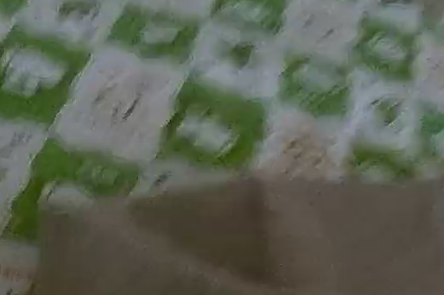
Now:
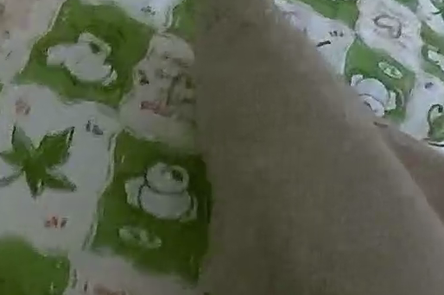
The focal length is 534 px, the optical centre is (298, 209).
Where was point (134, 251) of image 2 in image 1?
out of view
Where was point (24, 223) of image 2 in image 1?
out of view
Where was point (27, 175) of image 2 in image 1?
out of view
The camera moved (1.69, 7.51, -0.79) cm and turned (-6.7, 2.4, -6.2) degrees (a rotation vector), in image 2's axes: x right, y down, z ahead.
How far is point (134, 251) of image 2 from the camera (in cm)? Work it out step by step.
Match in image 1: out of view, so can't triangulate
Estimated depth ~ 15.9 cm
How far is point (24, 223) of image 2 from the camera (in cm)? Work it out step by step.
Match in image 1: out of view, so can't triangulate
Estimated depth ~ 14.3 cm
